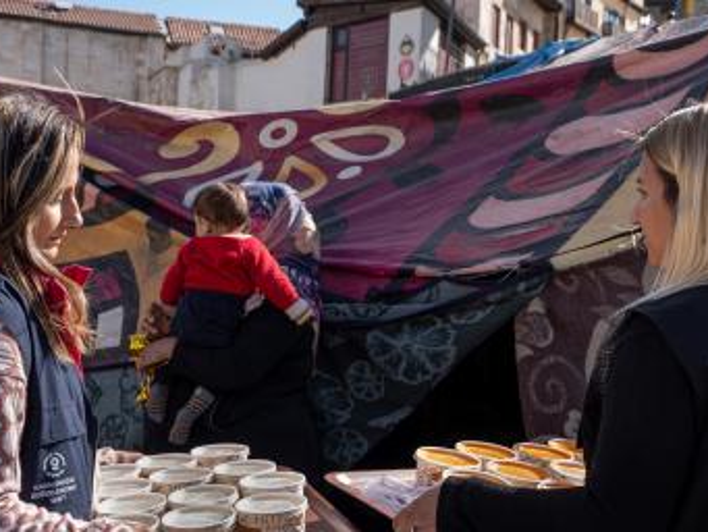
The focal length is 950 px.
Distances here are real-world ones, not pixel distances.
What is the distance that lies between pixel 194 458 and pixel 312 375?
0.85m

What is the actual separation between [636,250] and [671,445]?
1.70 meters

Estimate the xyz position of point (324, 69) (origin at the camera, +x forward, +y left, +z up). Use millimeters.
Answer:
(21824, 663, 4489)

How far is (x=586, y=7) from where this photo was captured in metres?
30.0

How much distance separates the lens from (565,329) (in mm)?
3051

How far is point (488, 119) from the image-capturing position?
151 inches

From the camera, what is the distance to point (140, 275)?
12.8 feet

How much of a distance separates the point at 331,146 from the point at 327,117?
0.50 feet

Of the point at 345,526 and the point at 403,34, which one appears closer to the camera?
the point at 345,526

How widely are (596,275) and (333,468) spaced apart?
1141mm

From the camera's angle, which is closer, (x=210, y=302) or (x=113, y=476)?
(x=113, y=476)

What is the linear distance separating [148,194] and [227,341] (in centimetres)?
121

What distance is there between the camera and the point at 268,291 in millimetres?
2994

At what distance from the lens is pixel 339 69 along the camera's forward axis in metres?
21.5

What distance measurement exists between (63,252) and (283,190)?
117cm

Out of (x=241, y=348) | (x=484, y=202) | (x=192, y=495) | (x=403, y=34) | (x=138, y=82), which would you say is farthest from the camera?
(x=138, y=82)

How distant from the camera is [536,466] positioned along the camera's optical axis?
2.21 m

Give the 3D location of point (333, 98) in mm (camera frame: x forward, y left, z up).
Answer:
(21853, 474, 3829)

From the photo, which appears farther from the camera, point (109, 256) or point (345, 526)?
point (109, 256)

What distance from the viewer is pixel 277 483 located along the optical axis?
219cm

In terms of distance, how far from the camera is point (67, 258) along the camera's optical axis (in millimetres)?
3978

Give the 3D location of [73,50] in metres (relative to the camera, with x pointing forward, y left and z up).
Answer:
(29.58, 8.66, 6.64)

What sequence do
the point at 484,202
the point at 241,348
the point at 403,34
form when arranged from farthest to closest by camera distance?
1. the point at 403,34
2. the point at 484,202
3. the point at 241,348
